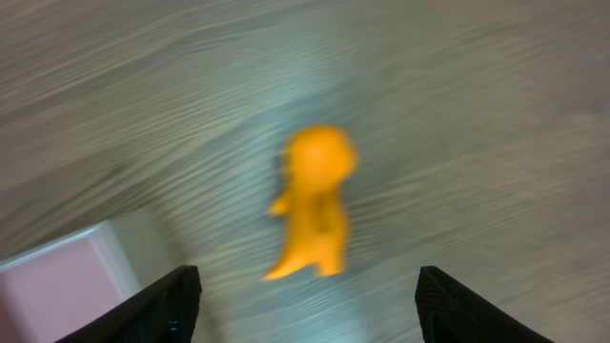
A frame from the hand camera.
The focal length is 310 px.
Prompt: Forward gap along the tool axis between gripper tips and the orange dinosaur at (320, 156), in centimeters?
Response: Approximately 19.1 centimeters

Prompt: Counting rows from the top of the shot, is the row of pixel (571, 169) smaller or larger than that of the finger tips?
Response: Smaller

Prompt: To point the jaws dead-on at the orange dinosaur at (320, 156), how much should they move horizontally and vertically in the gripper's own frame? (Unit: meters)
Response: 0.016 meters right, 0.035 meters down

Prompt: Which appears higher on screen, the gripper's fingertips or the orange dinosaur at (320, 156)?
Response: The orange dinosaur at (320, 156)

